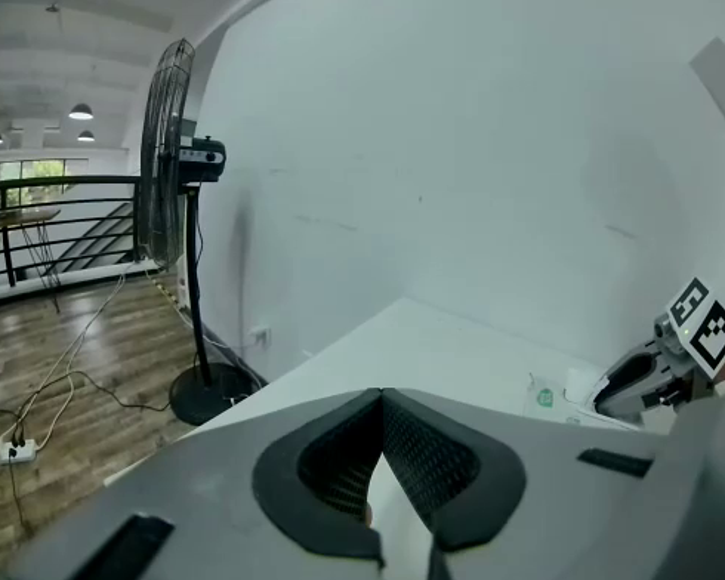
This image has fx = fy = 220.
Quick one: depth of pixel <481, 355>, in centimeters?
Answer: 35.6 cm
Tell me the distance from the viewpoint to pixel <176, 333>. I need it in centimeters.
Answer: 127.1 cm
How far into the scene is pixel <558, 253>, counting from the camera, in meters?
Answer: 0.374 m
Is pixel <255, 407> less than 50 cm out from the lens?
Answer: Yep
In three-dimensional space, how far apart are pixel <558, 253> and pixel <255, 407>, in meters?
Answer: 0.581 m
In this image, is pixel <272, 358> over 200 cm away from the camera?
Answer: Nope
